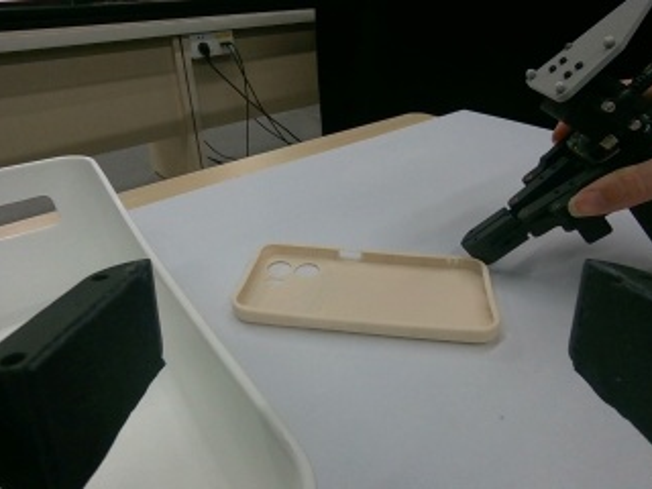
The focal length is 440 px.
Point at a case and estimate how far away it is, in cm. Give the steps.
Location: (367, 292)
Opposite edges: (240, 284), (496, 302)
Apparent size = √((496 − 240)² + (302 − 284)²) = 257 px
Actual size ≈ 17.3 cm
Depth = focal length × actual size / apparent size = 440 × 17.3 / 257 = 29.6 cm
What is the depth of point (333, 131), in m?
1.536
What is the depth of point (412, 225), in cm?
39.5
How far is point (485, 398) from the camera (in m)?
0.229
